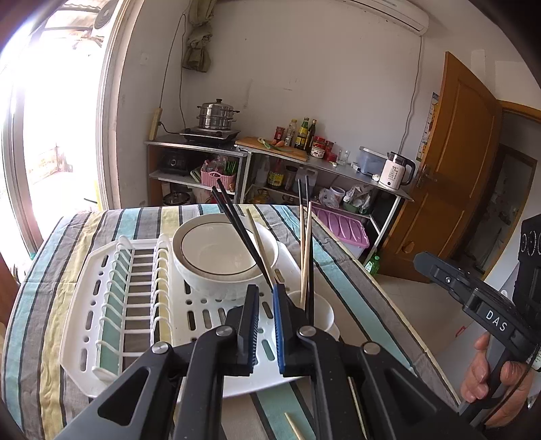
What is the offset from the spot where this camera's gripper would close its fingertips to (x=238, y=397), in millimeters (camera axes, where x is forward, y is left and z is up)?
(56, 34, -151)

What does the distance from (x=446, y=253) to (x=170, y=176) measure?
95.06 inches

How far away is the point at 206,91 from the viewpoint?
1326mm

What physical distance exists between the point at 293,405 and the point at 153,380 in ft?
0.717

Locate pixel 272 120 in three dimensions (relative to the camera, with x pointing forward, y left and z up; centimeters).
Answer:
(142.6, -3.3, 89.4)

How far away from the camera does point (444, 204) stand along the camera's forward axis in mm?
1170

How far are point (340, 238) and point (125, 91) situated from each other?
1628 mm

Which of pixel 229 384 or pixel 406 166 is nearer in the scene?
pixel 229 384

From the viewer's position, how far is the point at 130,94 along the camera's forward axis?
2.628 feet

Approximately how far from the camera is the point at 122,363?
0.171 m

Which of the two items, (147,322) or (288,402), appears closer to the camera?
(288,402)

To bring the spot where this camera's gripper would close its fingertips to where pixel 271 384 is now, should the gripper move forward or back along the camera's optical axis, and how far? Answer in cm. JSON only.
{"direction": "forward", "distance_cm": 6.3}

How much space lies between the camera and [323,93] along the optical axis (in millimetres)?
1256

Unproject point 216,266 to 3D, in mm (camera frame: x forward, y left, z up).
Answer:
(268, 69, -40)

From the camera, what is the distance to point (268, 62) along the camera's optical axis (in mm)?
1175

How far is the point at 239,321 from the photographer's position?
9.0cm

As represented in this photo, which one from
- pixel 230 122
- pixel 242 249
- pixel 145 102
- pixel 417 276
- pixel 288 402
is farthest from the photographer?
pixel 417 276

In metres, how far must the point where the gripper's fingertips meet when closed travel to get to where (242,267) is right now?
0.150

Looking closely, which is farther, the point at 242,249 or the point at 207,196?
the point at 207,196

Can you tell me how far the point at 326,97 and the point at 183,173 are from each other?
121.0 centimetres

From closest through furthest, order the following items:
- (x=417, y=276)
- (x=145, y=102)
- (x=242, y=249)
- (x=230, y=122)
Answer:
1. (x=242, y=249)
2. (x=145, y=102)
3. (x=230, y=122)
4. (x=417, y=276)

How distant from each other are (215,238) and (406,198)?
128.0 centimetres

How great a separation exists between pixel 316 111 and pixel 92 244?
1.587 metres

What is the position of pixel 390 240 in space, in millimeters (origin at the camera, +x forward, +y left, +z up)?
(1408, -943, -26)

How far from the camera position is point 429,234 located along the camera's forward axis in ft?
4.361

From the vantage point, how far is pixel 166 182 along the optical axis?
147.8 centimetres

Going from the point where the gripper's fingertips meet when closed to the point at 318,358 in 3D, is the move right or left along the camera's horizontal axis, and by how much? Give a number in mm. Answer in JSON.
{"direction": "right", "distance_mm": 18}
